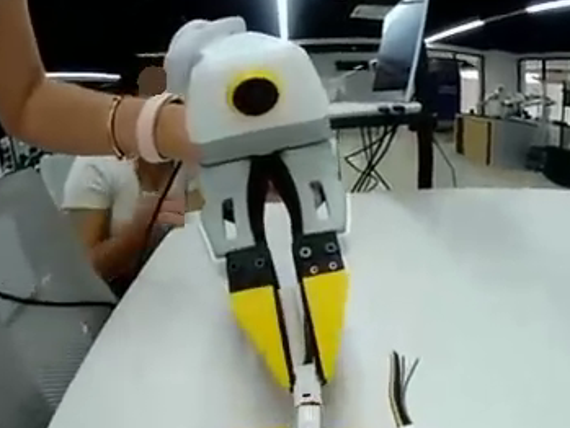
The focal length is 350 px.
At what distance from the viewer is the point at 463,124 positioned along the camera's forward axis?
14.945ft

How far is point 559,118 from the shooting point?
3.955 m

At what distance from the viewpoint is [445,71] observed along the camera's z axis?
4625 mm

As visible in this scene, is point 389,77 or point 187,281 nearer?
point 187,281

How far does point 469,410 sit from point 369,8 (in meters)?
5.372

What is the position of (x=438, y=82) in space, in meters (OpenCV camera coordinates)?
(2.277, -2.124, 4.664)

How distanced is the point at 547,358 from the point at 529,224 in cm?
29.9

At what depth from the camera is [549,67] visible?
4141 millimetres

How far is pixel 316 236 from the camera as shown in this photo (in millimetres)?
165

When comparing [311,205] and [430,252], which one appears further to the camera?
[430,252]

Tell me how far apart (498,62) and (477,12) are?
1226 millimetres

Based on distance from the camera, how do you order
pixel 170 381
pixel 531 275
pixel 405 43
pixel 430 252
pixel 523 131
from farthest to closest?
pixel 523 131 > pixel 405 43 > pixel 430 252 > pixel 531 275 > pixel 170 381

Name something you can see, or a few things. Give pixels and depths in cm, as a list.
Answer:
- white connector (307, 409): 12.3 cm

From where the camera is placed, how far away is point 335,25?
4.904 metres

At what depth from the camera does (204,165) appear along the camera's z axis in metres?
0.195

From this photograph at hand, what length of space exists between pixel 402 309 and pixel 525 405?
128 millimetres

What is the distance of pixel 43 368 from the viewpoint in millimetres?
211

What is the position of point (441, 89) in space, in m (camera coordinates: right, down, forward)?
(2.340, -2.033, 4.695)
